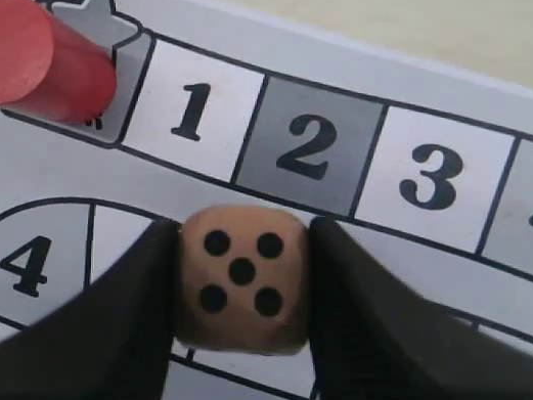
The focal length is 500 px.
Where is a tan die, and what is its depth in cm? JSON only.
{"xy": [242, 273], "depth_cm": 10.8}
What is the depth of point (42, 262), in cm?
19.8
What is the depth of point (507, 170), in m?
0.182
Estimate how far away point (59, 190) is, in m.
0.199
